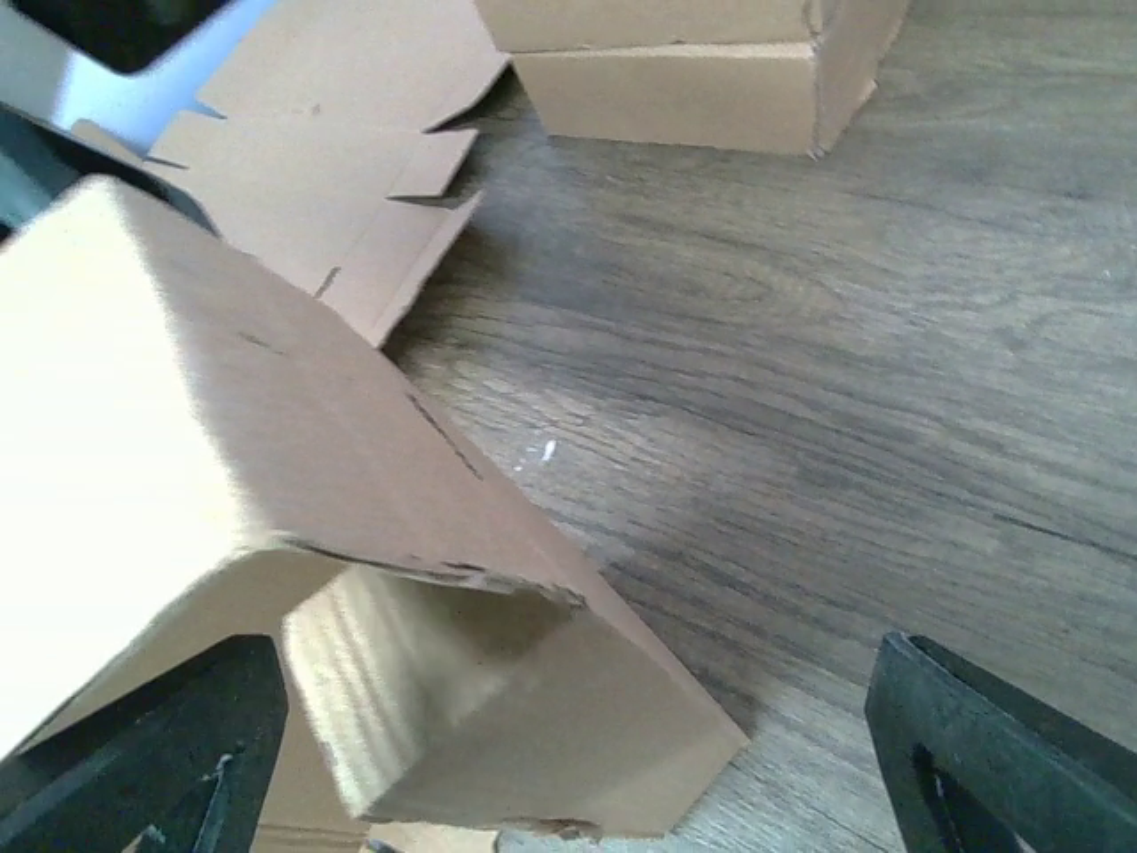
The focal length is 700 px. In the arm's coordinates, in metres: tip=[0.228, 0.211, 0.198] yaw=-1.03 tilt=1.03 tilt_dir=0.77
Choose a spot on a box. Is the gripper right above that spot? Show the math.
Box: at (233, 393)
Spot straight below the gripper: (760, 780)
Gap right in the picture ≈ -0.029 m
Gap up in the picture ≈ 0.028 m
Picture right, in the arm's axes = (cos(yaw), sin(yaw)) = (cos(-1.03), sin(-1.03)) = (0.515, -0.857)
Picture up, in the arm's axes = (-sin(yaw), cos(yaw)) = (0.857, 0.515)
Move = gap right × picture right + gap up × picture up = -0.029 × (0.515, -0.857) + 0.028 × (0.857, 0.515) = (0.009, 0.039) m
Goal = tip + move = (0.228, 0.211) + (0.009, 0.039) = (0.237, 0.250) m
Length of the move = √(0.009² + 0.039²) = 0.040 m
Lined up (within 0.02 m)? 0.040 ≥ 0.02, so no
